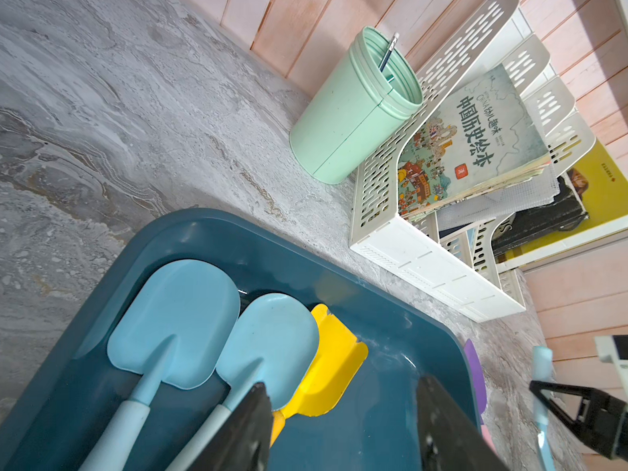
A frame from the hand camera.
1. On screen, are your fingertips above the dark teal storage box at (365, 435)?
Yes.
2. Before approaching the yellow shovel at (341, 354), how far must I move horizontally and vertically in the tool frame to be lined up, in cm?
Left 0.3 centimeters, then down 13.9 centimeters.
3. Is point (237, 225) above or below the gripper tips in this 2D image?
Above.
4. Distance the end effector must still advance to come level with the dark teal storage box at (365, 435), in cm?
9.5 centimeters.
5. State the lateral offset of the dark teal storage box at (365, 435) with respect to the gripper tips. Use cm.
Right 2.1 centimeters.
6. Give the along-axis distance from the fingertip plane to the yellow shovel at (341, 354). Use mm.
133 millimeters.
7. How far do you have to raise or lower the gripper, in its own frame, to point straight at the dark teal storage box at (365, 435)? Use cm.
Down 20.2 centimeters.
